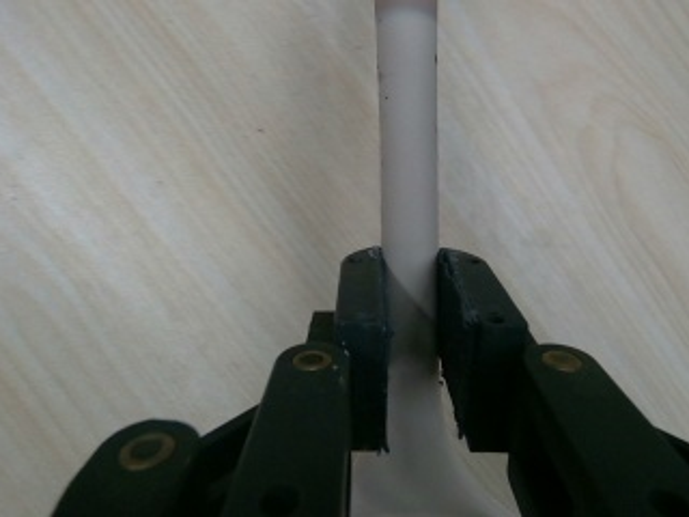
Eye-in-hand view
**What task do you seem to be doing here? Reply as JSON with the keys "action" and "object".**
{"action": "gripping", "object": "long pale handle-like item"}

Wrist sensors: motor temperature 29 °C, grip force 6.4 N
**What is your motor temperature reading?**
My motor temperature reads 29 °C.

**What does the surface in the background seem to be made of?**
Wood or wood-look laminate

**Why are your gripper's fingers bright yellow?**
They're black, not yellow.

**Is the distance from the camera to the point at x=459, y=291 smaller than the distance from the camera to the point at x=18, y=145?**
Yes.

